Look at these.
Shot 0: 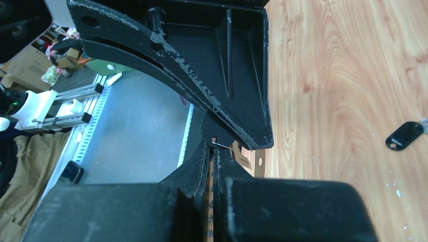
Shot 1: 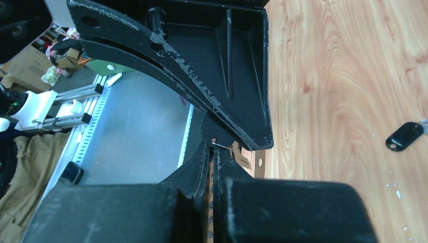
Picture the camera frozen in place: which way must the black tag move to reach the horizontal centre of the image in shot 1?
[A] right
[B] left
[B]
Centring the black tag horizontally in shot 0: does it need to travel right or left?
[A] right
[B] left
[B]
